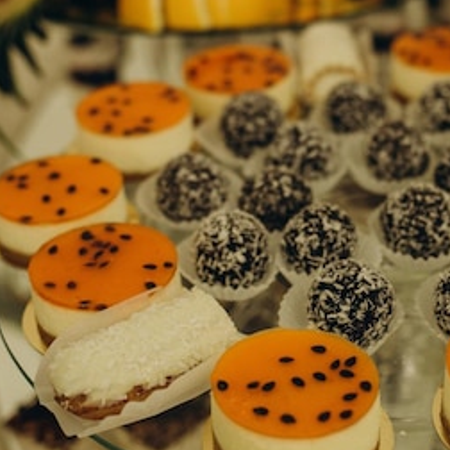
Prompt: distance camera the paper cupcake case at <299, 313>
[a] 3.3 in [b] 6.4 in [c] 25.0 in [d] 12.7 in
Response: [c]

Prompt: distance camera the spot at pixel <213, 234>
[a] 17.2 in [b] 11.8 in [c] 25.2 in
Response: [c]

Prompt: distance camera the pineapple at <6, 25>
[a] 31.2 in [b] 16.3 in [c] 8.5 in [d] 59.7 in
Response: [a]

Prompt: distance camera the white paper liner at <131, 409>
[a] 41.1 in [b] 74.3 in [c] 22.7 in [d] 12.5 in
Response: [c]

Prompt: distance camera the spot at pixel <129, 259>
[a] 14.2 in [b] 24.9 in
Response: [b]

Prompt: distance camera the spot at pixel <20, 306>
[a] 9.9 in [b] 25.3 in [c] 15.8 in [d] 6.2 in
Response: [b]

